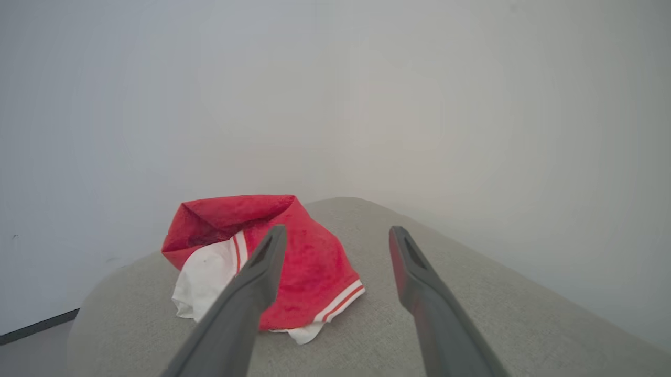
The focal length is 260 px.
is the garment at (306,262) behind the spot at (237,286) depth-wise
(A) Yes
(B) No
A
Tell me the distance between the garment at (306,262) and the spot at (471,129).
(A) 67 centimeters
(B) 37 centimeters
B
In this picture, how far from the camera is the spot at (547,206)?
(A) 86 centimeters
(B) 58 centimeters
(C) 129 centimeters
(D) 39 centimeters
D
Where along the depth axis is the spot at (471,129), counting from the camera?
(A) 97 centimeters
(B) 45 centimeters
B
